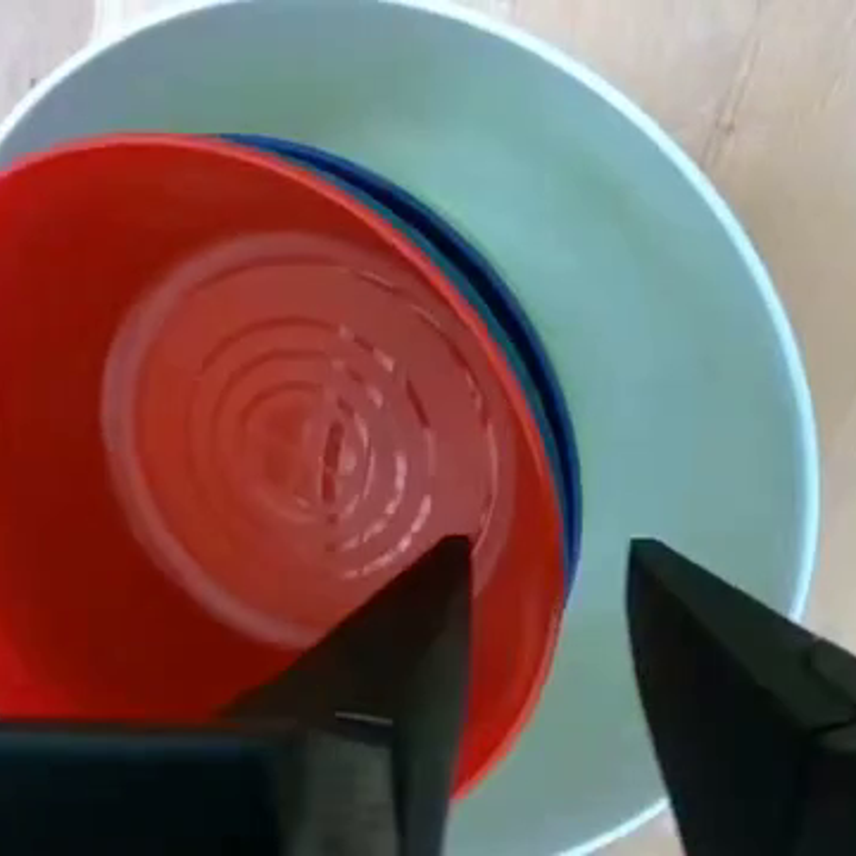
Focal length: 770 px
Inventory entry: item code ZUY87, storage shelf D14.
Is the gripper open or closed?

The gripper is open.

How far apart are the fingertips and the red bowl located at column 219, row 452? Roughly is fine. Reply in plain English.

The red bowl located at column 219, row 452 is located 7 cm from the end effector's fingertips.

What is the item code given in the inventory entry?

ZUY87

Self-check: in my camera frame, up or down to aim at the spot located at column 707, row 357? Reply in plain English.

In the camera picture, the vertical way to aim at the spot located at column 707, row 357 is up.

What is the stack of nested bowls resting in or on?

The stack of bowls is resting in a larger pale green dish.

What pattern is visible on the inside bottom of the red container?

Concentric rings

